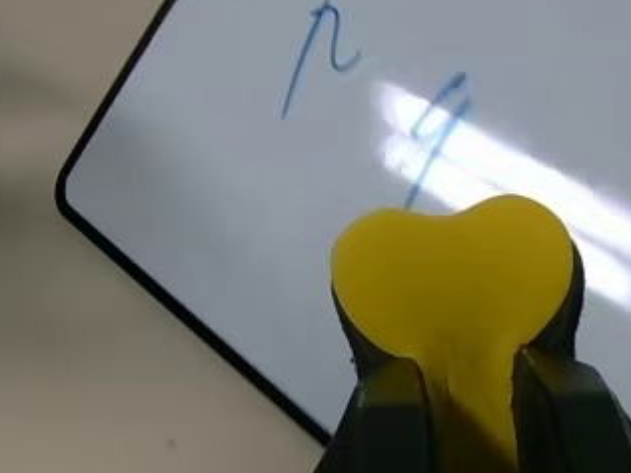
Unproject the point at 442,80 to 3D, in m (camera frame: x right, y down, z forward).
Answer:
(0.033, -0.041, 0.209)

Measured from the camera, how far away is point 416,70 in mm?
214

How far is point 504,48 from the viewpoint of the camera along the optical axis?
203 millimetres

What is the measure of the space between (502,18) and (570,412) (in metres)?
0.154

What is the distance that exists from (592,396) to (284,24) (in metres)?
0.185

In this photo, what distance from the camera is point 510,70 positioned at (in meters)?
0.200

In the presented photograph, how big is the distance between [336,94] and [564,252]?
0.131 m

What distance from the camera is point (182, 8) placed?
0.853ft

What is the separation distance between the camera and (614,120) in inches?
7.24

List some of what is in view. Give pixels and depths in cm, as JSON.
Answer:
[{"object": "eraser", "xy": [456, 284], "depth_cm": 10.2}]

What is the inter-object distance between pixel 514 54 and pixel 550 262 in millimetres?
113

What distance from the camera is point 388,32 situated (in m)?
0.221

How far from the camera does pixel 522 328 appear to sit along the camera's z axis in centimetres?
9.8

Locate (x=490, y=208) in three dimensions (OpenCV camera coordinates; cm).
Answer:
(2.4, -0.4, 10.8)

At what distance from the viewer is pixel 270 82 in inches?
9.31
